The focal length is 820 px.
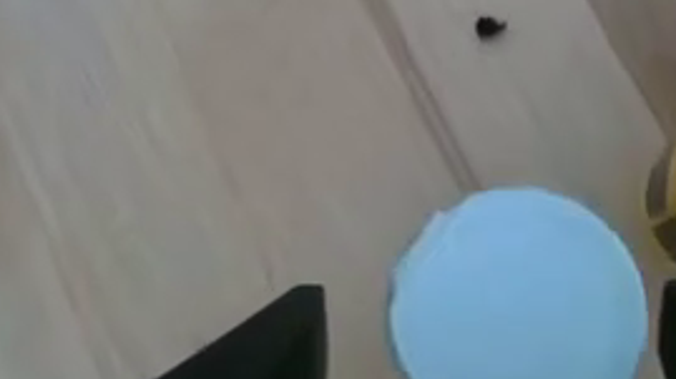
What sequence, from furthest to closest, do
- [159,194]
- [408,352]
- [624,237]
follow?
[159,194]
[624,237]
[408,352]

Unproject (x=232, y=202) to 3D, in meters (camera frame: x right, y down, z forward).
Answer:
(-0.024, 0.003, 0.192)

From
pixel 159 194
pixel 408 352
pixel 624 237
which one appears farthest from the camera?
pixel 159 194

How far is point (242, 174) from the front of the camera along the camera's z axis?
0.193 m

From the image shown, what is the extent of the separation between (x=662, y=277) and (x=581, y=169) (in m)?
0.029

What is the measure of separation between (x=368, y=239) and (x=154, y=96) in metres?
0.063

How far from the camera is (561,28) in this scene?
0.185 m

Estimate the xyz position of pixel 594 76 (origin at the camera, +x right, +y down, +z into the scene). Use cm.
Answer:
(5.9, -2.6, 18.2)

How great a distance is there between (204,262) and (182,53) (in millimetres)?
51

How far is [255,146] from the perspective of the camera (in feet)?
0.635

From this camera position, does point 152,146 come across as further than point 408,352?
Yes

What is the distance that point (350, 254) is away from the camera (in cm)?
18.6

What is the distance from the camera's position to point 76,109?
203 millimetres

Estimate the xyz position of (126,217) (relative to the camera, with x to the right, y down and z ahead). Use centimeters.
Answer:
(-4.9, 0.6, 19.6)

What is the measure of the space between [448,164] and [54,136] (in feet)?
0.313

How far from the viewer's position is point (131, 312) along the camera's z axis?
19.3 centimetres

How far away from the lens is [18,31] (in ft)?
0.685

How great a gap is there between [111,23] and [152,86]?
2.0cm

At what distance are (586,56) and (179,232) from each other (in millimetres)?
103

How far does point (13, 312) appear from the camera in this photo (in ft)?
0.648

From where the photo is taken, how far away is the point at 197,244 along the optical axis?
192 mm

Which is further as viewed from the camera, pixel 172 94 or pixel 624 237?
pixel 172 94

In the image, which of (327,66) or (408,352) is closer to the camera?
(408,352)
